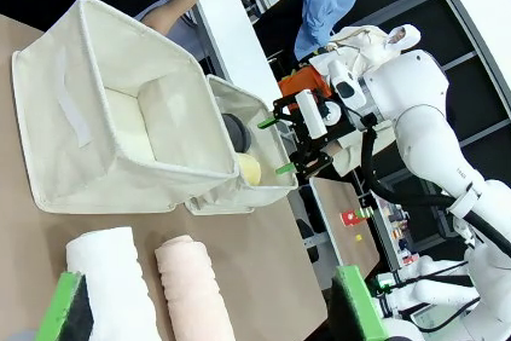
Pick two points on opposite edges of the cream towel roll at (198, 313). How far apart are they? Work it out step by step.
Real size ≈ 7.4 cm
Edge pixels: (172, 322), (225, 305)
Size in the image = √((225 - 172)² + (322 - 305)²) = 56 px
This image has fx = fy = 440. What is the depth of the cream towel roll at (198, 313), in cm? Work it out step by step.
Depth = focal length · real size / size in the image = 440 · 7.4 / 56 = 58.1 cm
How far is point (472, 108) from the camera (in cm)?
327.4
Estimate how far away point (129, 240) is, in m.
0.467
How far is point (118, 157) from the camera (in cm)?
41.6
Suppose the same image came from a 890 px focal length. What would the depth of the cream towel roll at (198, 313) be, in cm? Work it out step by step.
Depth = focal length · real size / size in the image = 890 · 7.4 / 56 = 117.6 cm
